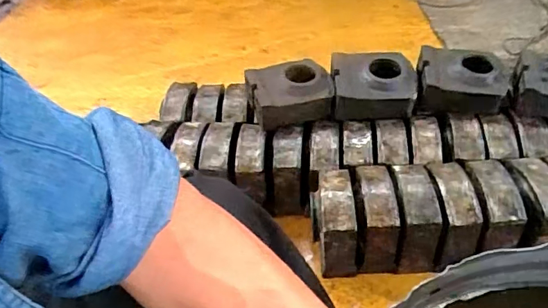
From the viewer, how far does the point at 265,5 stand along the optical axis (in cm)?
198.6

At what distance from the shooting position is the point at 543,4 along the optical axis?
178.1cm

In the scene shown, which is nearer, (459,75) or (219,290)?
(219,290)

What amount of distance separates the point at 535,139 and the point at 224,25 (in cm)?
133.3

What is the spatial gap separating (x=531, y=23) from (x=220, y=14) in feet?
3.953

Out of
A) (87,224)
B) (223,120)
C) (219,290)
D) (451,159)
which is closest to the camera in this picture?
(87,224)

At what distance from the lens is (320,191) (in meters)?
0.960

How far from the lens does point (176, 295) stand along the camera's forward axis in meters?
0.341

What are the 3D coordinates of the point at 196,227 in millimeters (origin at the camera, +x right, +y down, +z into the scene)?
(-55, 52, 340)

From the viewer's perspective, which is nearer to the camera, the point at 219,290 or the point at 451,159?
the point at 219,290

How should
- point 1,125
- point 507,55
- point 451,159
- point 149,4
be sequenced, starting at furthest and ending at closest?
point 149,4
point 507,55
point 451,159
point 1,125

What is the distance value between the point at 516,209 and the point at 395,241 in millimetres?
227

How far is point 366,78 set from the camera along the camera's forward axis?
3.611 ft

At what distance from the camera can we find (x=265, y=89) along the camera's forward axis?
1.092 metres

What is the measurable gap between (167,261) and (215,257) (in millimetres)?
34

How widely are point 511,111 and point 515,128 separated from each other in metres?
0.040

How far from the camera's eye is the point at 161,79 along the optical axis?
1.725 m

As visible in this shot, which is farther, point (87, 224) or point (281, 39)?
point (281, 39)

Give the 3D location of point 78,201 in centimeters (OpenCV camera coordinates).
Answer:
(-12.0, 2.9, 29.0)

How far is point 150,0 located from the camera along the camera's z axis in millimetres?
2109

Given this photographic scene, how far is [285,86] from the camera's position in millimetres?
1083

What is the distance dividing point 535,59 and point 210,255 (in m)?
1.043

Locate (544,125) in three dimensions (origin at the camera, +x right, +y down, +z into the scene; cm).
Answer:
(58.2, -6.1, 102.0)
